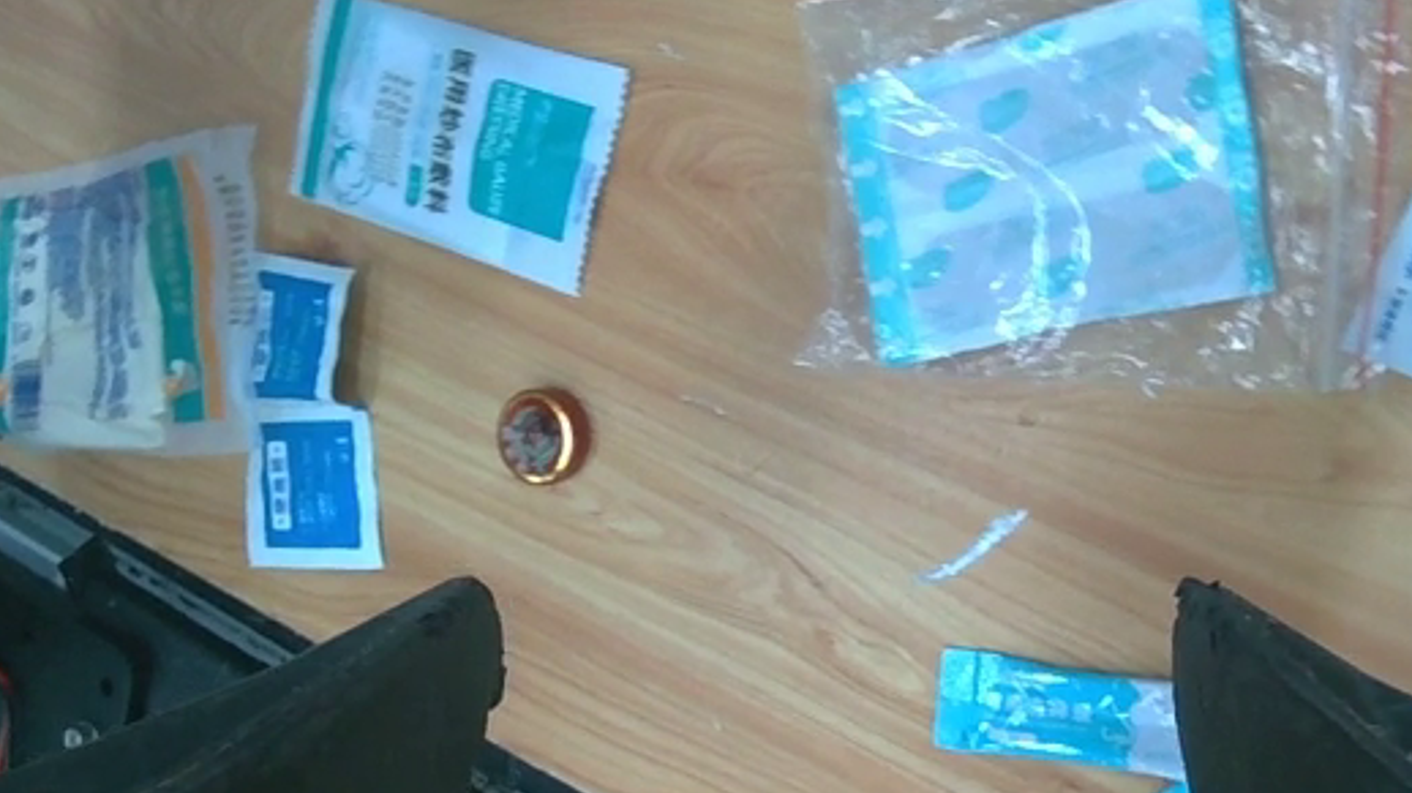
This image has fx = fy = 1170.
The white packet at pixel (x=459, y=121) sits 31.1 cm from the camera.
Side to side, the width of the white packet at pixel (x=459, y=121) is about 5.8 cm.
